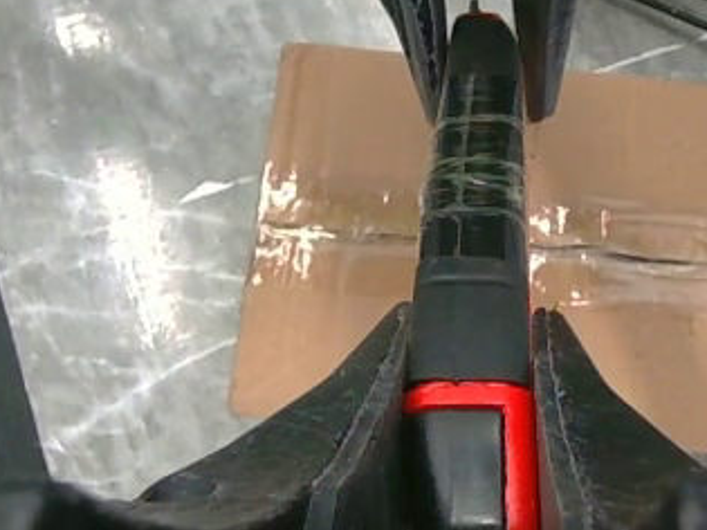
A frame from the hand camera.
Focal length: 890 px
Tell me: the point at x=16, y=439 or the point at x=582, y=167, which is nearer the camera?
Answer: the point at x=582, y=167
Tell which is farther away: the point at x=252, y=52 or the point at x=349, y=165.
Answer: the point at x=252, y=52
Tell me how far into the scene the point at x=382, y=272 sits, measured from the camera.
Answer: 375 millimeters
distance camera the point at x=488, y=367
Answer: 127 millimeters
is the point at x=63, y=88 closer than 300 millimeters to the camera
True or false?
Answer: false
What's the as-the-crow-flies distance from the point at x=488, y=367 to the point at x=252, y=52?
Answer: 401 millimeters
